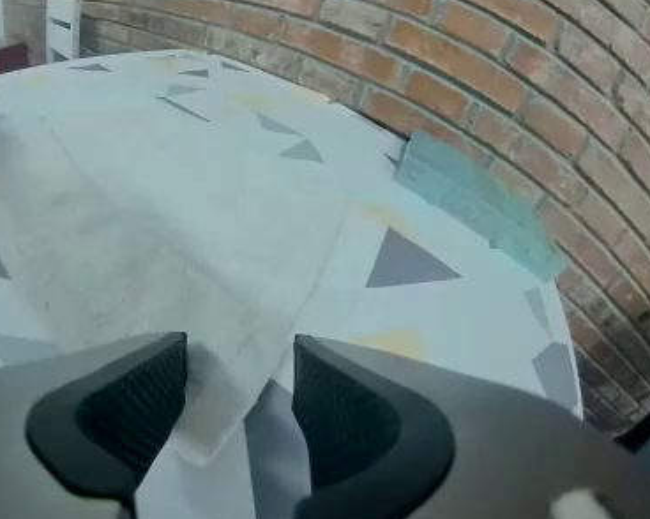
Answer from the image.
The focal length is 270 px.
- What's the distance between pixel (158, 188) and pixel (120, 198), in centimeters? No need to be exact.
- The distance is about 3cm.
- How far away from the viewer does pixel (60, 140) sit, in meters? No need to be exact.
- Close to 0.13m.
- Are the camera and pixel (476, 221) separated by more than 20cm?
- yes
